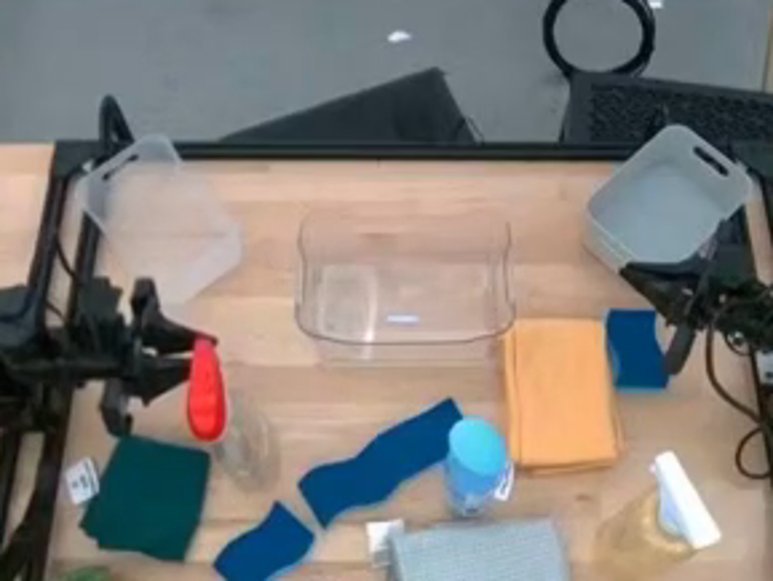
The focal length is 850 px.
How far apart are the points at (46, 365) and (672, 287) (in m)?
0.656
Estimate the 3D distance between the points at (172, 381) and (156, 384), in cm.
1.7
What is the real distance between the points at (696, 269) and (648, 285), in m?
0.053
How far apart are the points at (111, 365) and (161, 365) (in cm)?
5.1
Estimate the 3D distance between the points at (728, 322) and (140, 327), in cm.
62.1
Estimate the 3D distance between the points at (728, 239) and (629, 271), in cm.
11.3
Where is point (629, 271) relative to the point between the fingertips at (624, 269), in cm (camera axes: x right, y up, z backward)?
0.3, -0.3, 1.1
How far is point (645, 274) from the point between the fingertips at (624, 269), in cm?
2.6
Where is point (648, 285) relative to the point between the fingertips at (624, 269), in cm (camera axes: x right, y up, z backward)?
2.1, -1.8, 2.0
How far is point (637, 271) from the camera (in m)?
0.939
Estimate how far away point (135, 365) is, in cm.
85.3
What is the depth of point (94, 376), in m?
0.869
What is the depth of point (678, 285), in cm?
91.0
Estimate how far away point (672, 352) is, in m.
0.867
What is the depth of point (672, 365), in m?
0.886
